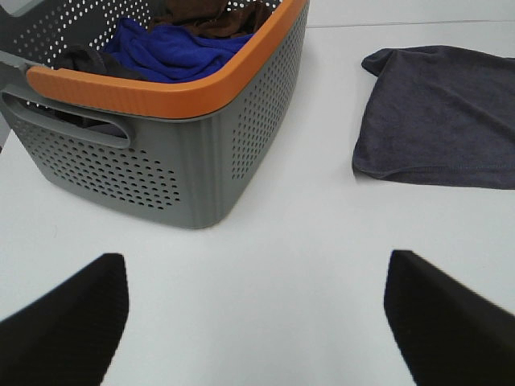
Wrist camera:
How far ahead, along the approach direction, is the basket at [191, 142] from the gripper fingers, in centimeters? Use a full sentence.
Projected onto the approach axis, the distance from the fingertips to the basket at [191, 142] comes to 19.7 centimeters.
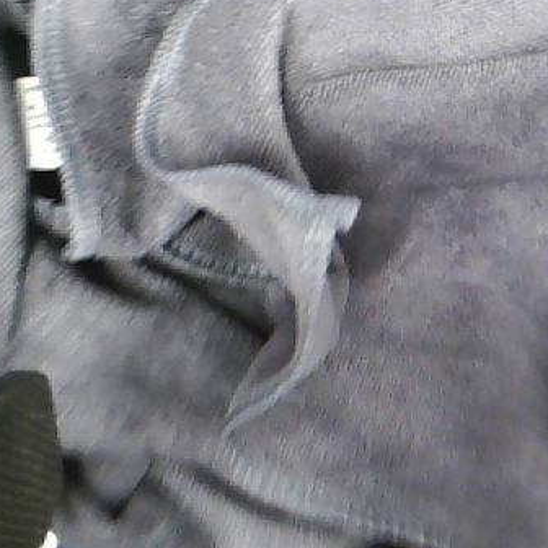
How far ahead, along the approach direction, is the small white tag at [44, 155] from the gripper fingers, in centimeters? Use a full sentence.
Projected onto the approach axis, the distance from the fingertips to the small white tag at [44, 155] comes to 10.6 centimeters.
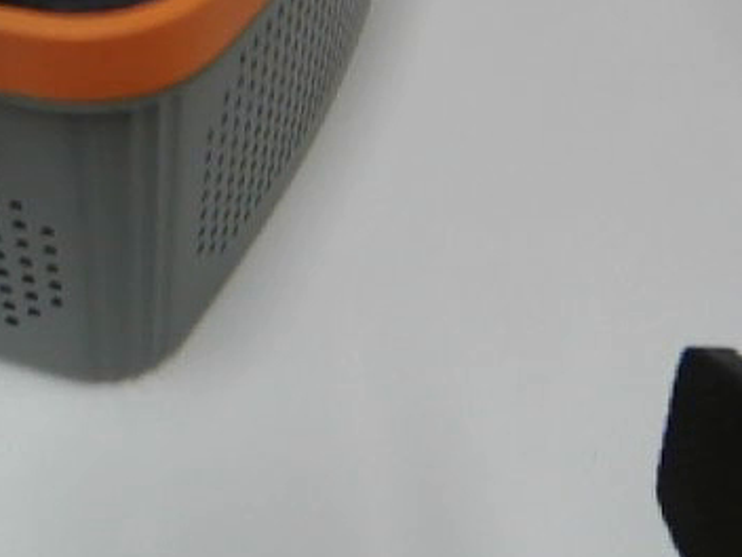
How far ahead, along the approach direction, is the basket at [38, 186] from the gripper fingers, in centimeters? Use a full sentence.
Projected onto the approach axis, the distance from the fingertips to the basket at [38, 186] comes to 21.2 centimeters.
